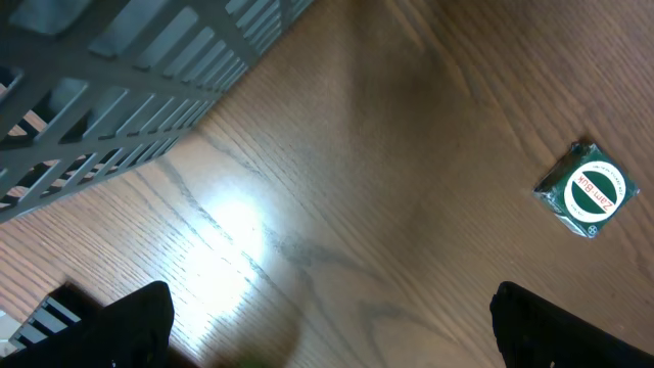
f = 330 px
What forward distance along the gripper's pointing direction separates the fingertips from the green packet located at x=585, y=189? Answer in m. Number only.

0.199

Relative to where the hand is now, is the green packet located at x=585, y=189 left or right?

right

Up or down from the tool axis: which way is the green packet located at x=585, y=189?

down

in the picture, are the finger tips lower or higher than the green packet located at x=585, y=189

lower

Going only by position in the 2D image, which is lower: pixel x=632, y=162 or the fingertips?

the fingertips

